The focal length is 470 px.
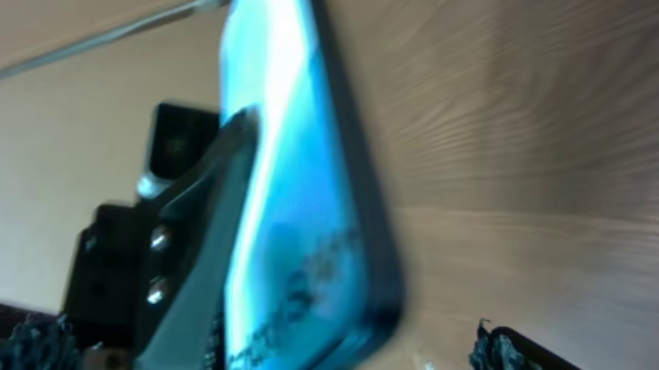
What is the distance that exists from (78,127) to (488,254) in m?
0.65

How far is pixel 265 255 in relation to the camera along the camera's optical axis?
0.324ft

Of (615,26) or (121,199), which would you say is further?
(121,199)

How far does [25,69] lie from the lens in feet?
2.31

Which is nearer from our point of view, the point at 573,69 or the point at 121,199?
the point at 573,69

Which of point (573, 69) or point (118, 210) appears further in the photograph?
point (573, 69)

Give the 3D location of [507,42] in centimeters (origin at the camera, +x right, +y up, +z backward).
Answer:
(13.8, 11.2, -37.9)

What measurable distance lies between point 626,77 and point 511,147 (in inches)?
5.10

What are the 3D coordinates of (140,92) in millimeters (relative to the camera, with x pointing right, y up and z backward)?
(-324, 158, -769)

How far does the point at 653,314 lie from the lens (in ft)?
1.22

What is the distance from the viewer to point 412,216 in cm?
67.7

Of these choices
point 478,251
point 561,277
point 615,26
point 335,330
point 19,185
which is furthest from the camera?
point 19,185

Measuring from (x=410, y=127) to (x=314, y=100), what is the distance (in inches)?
19.79

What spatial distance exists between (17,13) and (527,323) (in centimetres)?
68.1

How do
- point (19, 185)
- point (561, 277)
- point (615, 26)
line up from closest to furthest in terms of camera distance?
point (615, 26)
point (561, 277)
point (19, 185)

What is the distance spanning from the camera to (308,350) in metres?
0.07

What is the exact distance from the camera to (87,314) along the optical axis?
146 mm

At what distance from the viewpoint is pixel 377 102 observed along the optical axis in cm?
61.9

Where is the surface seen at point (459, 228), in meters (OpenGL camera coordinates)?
(0.152, -0.051, -0.570)

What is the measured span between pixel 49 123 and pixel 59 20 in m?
0.20

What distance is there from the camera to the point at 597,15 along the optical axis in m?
0.30

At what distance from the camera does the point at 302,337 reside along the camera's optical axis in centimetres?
7.4
